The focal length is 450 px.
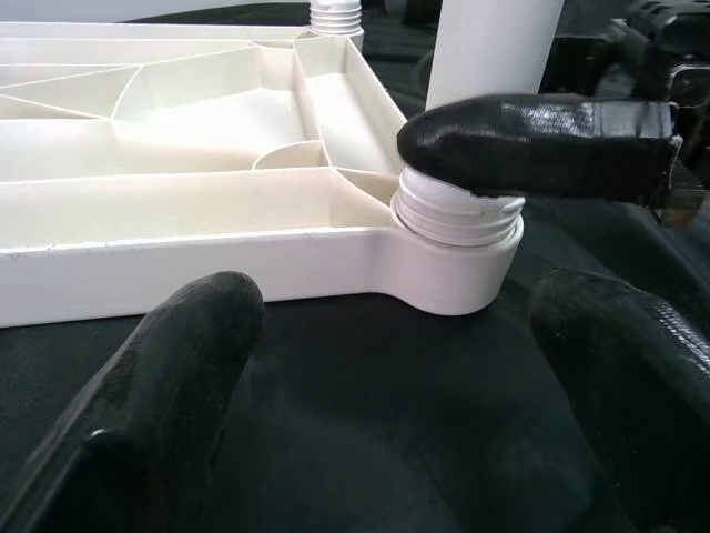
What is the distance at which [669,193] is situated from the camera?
0.102m

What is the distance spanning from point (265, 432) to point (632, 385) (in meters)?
0.092

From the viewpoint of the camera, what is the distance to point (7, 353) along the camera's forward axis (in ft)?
0.445

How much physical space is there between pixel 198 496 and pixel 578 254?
0.177 metres

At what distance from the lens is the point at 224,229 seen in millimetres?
152

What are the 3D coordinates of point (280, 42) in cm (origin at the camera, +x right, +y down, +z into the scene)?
(-5.3, -14.9, 29.5)

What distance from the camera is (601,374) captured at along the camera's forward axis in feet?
0.238

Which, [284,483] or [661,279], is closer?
[284,483]

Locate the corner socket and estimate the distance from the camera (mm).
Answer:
[444, 267], 143 mm

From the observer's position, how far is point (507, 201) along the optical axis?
13.1 centimetres

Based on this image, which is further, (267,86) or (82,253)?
(267,86)

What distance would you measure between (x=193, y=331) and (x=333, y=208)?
90mm

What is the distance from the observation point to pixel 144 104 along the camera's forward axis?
249mm

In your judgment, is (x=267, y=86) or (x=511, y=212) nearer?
(x=511, y=212)

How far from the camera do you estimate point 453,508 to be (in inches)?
4.37

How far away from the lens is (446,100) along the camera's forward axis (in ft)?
0.394

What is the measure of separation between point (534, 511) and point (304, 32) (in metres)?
0.325

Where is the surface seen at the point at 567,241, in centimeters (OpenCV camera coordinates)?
(9.2, -1.3, 20.2)
